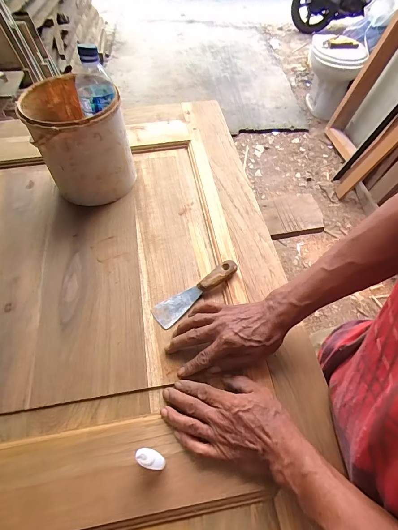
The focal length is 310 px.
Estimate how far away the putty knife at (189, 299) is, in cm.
53.1
